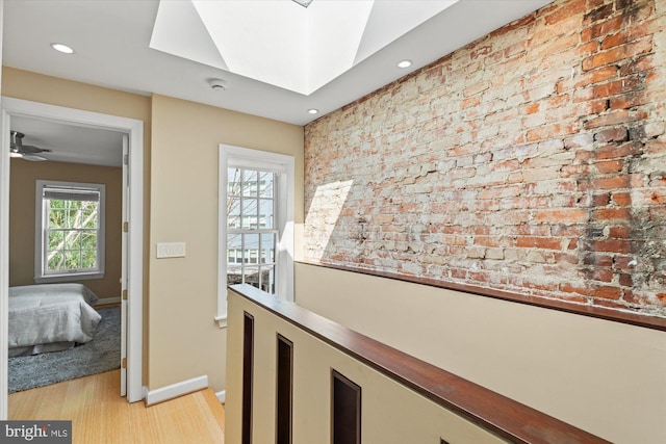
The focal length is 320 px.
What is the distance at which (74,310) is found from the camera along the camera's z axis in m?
3.68

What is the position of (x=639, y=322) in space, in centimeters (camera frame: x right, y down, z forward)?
(118, 39, 121)

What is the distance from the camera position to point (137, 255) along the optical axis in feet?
8.39

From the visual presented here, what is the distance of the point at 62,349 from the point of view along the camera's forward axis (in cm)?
354

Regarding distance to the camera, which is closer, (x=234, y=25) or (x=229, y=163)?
(x=234, y=25)

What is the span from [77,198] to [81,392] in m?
4.00

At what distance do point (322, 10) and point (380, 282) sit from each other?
6.74 feet

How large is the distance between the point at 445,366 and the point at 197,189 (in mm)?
2372

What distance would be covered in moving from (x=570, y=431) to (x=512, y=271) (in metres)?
1.33

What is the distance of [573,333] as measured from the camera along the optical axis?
1.38 m

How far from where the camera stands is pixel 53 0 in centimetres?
158

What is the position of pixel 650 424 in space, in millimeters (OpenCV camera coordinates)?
(1174, 749, 1168)

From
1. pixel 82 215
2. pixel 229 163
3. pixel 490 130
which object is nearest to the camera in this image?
pixel 490 130

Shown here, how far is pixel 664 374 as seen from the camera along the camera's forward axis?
1145mm

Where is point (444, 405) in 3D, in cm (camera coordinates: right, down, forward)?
(22, 35, 61)

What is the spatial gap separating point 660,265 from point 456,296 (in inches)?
34.2

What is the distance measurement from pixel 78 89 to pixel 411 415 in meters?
3.06

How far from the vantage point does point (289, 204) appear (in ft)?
11.2

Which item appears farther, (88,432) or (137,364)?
(137,364)

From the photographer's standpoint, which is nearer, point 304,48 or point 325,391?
point 325,391

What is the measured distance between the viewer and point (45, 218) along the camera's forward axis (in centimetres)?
513

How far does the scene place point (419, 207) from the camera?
7.30 ft

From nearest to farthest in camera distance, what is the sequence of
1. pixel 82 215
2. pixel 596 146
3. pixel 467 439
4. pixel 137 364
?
pixel 467 439, pixel 596 146, pixel 137 364, pixel 82 215
